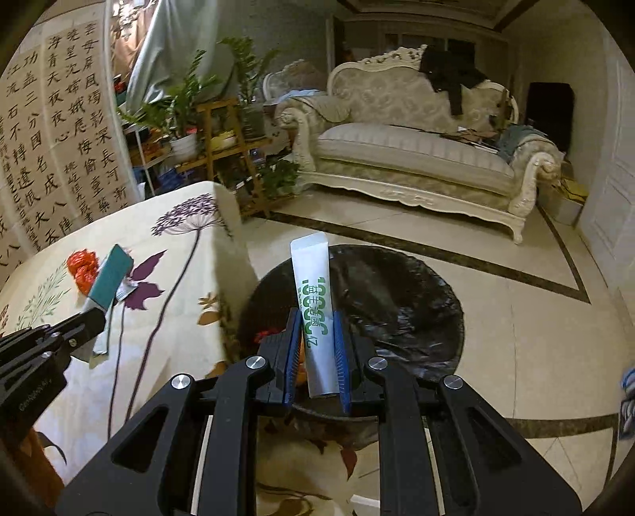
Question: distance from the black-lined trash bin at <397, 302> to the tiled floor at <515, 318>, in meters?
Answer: 0.923 m.

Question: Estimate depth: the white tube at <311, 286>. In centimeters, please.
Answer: 12.7 cm.

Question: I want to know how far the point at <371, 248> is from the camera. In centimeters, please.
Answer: 38.2 cm.

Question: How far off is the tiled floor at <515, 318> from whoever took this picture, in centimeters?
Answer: 82.3 cm.

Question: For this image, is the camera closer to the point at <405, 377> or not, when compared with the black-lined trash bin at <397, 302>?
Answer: Yes.

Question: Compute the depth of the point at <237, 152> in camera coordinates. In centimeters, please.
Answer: 118.1 cm.

